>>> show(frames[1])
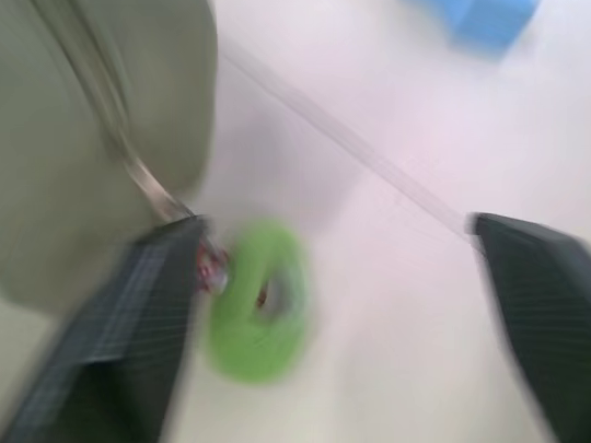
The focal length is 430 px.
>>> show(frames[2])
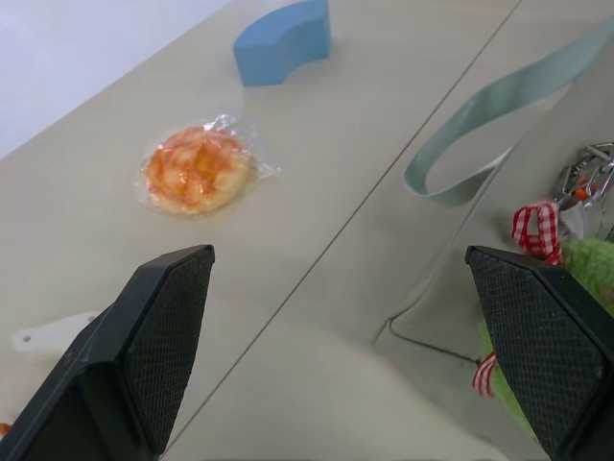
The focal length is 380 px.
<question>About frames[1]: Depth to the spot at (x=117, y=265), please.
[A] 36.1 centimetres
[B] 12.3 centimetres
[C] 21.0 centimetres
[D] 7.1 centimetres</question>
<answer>D</answer>
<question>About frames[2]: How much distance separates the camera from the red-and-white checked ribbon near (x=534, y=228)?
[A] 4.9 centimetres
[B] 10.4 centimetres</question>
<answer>B</answer>
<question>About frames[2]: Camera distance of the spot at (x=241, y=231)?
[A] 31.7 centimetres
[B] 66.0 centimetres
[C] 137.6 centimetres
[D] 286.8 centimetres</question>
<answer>A</answer>
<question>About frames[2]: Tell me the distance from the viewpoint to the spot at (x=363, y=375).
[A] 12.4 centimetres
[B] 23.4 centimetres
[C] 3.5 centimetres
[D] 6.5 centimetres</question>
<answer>B</answer>
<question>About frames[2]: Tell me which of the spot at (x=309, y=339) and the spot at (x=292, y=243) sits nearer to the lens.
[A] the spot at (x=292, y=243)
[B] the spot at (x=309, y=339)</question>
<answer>B</answer>
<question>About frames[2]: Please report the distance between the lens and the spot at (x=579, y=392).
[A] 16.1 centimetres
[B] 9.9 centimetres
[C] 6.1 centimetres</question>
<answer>C</answer>
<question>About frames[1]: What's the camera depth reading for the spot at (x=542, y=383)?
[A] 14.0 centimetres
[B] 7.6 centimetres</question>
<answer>B</answer>
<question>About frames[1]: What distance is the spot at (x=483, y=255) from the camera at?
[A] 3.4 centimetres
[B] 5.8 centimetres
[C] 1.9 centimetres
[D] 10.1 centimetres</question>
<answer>D</answer>
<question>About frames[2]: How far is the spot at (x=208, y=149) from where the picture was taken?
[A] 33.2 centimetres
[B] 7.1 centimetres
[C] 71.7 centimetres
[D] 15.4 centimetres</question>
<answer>A</answer>
